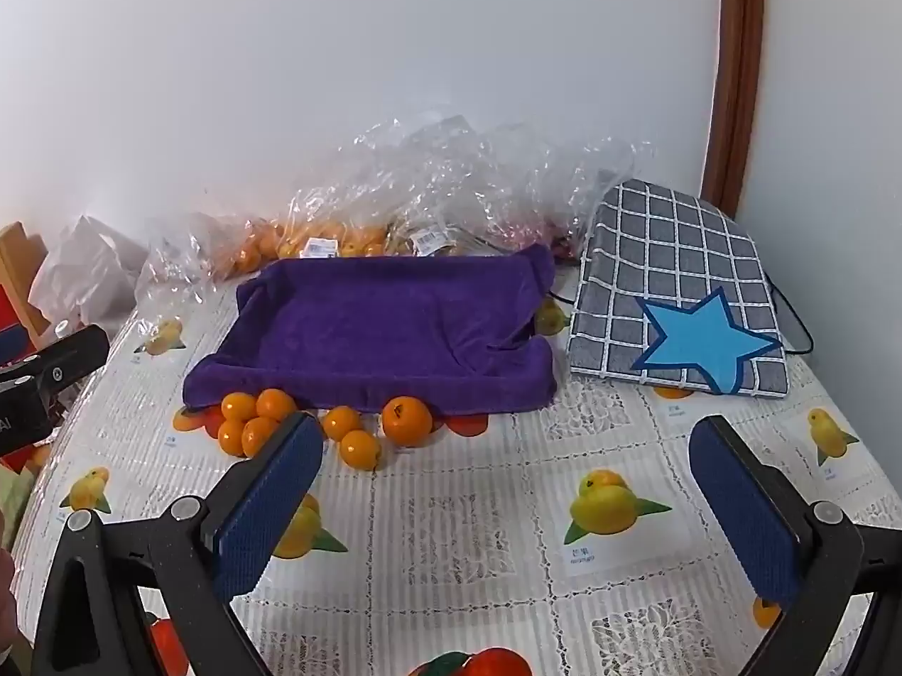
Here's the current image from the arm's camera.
What's the actual width across the smaller orange fruit at pixel (408, 422)?
~42 millimetres
Hey, which is nearer the camera, the smaller orange fruit at pixel (408, 422) or the blue star?
the smaller orange fruit
